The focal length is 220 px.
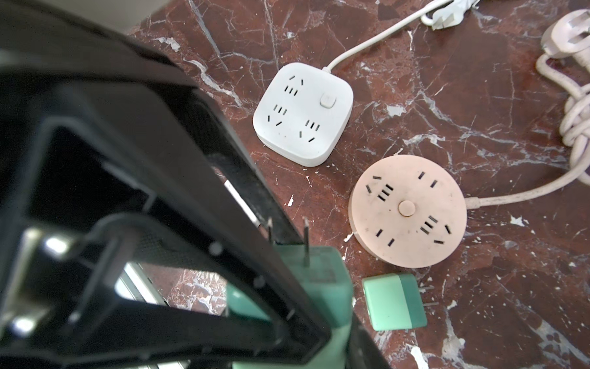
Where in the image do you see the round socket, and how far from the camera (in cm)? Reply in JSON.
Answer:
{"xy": [408, 209], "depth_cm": 21.4}

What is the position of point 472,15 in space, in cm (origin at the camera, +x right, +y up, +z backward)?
(21.3, 19.0, -28.0)

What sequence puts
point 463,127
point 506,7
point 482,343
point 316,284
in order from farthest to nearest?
point 506,7, point 463,127, point 482,343, point 316,284

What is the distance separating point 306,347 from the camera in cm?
6.6

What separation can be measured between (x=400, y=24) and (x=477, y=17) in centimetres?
9.0

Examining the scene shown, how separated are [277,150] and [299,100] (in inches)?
2.30

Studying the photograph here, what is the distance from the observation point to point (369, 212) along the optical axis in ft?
0.718

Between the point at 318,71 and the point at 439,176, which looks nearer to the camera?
the point at 439,176

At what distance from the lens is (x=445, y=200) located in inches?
8.34

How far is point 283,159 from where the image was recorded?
0.273 metres

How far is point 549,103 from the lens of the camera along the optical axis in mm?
247

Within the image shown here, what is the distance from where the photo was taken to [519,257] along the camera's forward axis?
0.220m

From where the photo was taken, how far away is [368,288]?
0.687ft

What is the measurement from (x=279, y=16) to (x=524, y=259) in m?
0.391

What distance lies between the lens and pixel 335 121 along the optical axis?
0.243 m

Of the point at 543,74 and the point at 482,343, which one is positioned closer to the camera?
the point at 482,343

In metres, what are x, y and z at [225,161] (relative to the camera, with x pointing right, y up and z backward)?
(-0.026, 0.008, -0.083)

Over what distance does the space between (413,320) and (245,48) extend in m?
0.362
